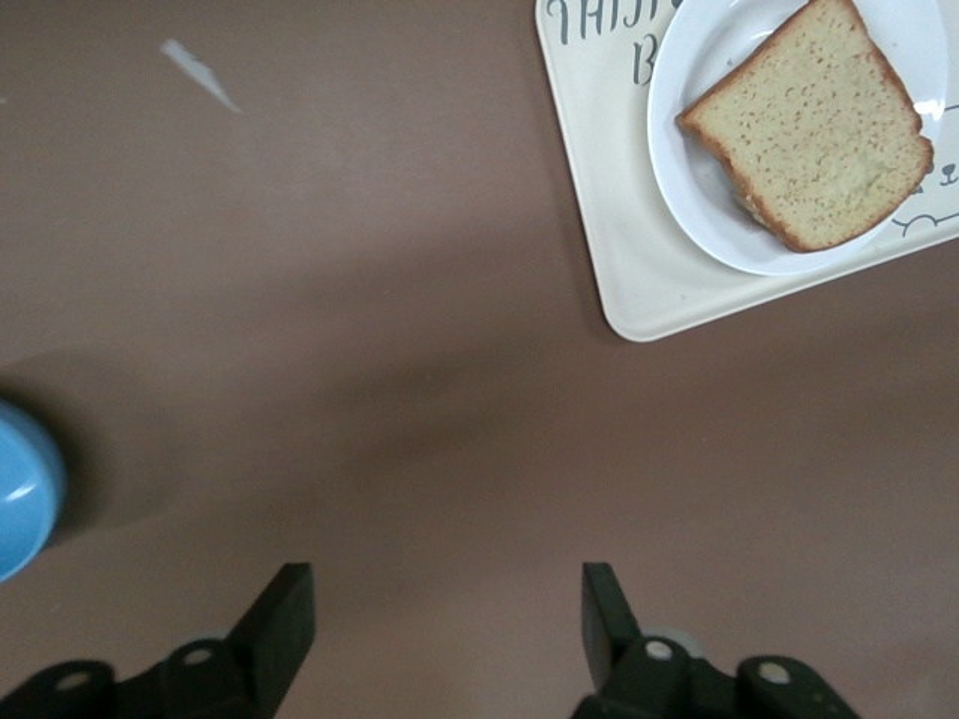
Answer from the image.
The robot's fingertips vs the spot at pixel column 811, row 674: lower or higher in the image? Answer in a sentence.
The robot's fingertips are higher in the image.

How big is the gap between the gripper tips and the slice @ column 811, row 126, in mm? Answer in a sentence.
The gap from the gripper tips to the slice @ column 811, row 126 is around 370 millimeters.

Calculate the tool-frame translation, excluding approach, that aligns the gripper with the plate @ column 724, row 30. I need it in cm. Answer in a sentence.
Aligning the claw with the plate @ column 724, row 30 in gripper coordinates takes 17.5 centimeters to the right and 27.2 centimeters up.

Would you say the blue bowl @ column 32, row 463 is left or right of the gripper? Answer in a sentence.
The side of the gripper that the blue bowl @ column 32, row 463 is on is the left.

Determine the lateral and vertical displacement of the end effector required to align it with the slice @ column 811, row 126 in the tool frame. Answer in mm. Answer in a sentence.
To line the gripper up with the slice @ column 811, row 126 in its own frame, it should move 220 millimeters to the right and 197 millimeters up.

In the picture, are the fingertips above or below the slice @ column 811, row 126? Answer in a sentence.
The fingertips appear below the slice @ column 811, row 126 in the picture.

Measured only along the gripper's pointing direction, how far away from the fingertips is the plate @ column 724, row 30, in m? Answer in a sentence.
To be level with the plate @ column 724, row 30, the gripper must still advance 0.257 meters.

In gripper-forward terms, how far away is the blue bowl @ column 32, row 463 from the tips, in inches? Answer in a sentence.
In the gripper's forward direction, the gap from the tips to the blue bowl @ column 32, row 463 measures 7.5 inches.

